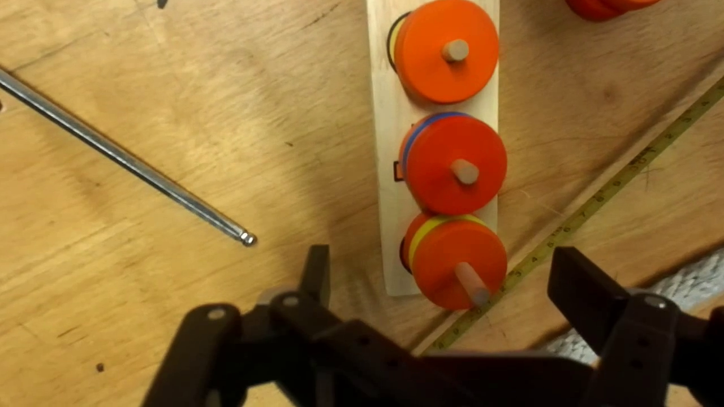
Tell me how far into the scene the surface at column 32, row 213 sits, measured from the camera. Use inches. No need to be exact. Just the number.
8

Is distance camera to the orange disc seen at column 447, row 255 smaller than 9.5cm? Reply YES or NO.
NO

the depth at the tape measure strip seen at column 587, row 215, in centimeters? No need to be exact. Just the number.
19

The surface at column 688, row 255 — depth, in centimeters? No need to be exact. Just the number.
22

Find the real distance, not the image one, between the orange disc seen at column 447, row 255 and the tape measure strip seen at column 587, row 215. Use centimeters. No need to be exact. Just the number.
8

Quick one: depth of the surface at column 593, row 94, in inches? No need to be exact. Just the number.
8

